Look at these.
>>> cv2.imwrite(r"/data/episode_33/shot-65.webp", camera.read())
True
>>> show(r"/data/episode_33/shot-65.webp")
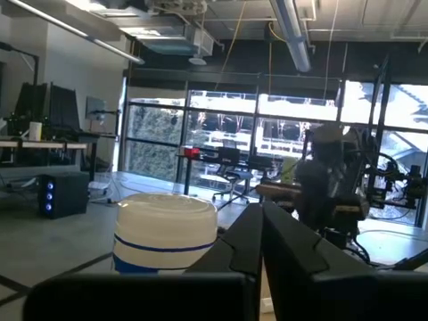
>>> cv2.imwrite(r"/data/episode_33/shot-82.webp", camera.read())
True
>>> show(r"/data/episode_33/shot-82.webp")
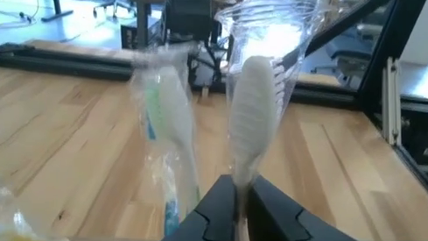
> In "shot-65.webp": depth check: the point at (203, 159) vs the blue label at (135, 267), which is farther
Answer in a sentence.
Of the point at (203, 159) and the blue label at (135, 267), the camera is farther from the point at (203, 159).
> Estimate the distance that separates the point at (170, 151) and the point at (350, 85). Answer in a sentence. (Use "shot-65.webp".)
The real-world distance between the point at (170, 151) and the point at (350, 85) is approximately 3.24 meters.
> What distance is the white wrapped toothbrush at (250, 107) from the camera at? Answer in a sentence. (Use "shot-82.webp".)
Seen from the camera, the white wrapped toothbrush at (250, 107) lies at a depth of 0.09 meters.
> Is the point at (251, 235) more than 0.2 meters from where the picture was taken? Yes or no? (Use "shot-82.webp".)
No.
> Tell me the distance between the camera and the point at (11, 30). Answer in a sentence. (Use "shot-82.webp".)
Relative to the camera, the point at (11, 30) sits at a depth of 3.38 meters.
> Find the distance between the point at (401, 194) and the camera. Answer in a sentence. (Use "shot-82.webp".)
The depth of the point at (401, 194) is 0.35 meters.
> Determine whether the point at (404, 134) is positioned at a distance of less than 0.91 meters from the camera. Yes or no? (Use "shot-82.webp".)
Yes.
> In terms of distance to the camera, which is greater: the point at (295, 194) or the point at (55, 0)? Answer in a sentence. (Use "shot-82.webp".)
Between the point at (295, 194) and the point at (55, 0), the object deeper in the scene is the point at (55, 0).
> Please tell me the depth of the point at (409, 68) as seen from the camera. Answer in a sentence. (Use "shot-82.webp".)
In camera coordinates, the point at (409, 68) has a depth of 3.78 meters.
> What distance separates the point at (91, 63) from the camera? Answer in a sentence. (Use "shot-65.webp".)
The estimated depth of the point at (91, 63) from the camera is 5.24 meters.
